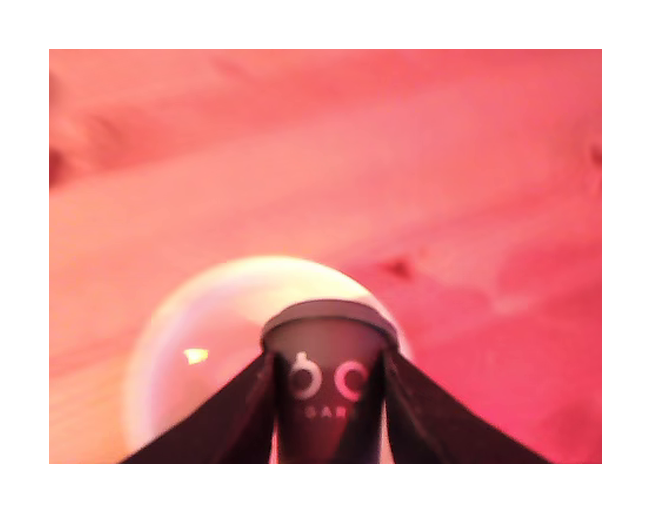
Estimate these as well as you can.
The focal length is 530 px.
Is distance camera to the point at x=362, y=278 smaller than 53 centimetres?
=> Yes
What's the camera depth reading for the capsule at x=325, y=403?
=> ~11.2 centimetres
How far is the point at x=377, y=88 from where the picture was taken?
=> ~30.2 centimetres
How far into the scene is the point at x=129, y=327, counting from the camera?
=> ~23.2 centimetres
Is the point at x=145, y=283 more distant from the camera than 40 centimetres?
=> No
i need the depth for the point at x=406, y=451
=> ~10.7 centimetres
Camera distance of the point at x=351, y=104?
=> ~29.5 centimetres
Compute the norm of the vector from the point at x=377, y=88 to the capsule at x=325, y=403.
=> ~23.0 centimetres
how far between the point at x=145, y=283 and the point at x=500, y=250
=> ~17.0 centimetres
